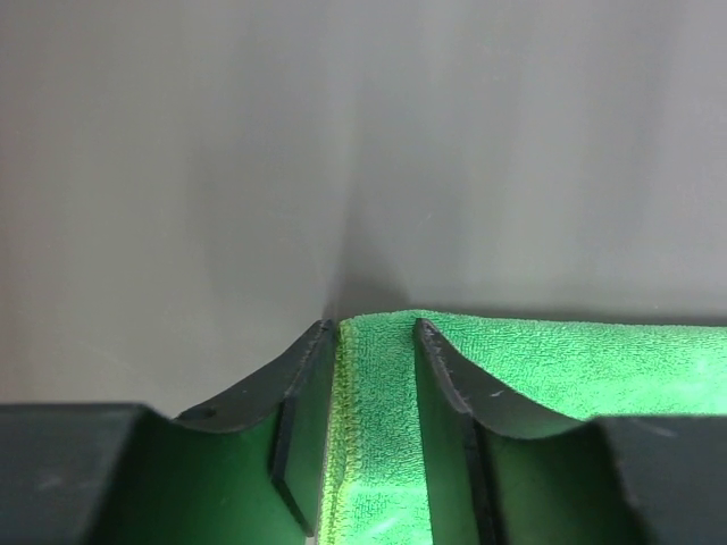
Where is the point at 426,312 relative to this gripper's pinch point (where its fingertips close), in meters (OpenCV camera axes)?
(0.019, -0.006, 0.002)

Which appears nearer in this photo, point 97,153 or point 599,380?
point 97,153

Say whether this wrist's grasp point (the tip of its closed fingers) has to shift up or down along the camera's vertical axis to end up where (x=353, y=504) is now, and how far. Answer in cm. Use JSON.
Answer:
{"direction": "down", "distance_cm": 6.1}

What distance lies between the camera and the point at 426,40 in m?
0.13

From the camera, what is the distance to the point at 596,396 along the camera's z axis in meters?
0.15

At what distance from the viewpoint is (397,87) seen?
136mm

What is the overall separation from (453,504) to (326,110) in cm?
11.3

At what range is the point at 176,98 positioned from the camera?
12.9 cm

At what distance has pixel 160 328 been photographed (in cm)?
14.4

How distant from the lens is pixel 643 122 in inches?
5.86

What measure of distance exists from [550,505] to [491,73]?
0.437 feet

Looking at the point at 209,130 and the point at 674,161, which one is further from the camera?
the point at 674,161

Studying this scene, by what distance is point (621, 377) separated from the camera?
5.95 inches

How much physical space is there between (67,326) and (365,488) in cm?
11.0

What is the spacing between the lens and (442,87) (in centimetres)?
13.8

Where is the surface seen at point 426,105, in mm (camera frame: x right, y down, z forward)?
(18, -53, 138)

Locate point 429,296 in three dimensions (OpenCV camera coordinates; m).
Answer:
(0.021, 0.008, 0.153)

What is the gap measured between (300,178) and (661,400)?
14.5 cm

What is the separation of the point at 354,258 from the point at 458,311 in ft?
0.14

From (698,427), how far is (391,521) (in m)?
0.14

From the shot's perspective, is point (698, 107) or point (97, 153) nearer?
point (97, 153)

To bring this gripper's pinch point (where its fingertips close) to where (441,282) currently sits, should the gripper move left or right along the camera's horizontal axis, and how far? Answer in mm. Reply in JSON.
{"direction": "right", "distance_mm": 24}

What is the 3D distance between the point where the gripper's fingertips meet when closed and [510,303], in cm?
5.1

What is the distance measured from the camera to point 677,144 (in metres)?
0.15

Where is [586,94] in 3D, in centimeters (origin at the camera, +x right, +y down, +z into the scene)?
(7.1, -5.9, 14.4)
